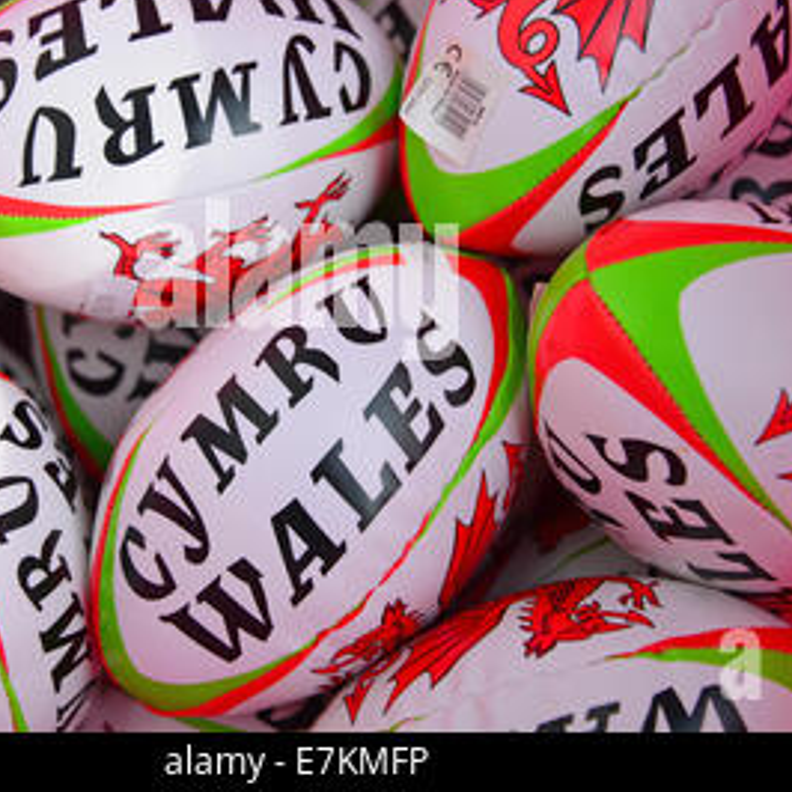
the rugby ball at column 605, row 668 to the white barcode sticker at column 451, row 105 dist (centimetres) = 17
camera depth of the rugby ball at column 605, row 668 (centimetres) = 49
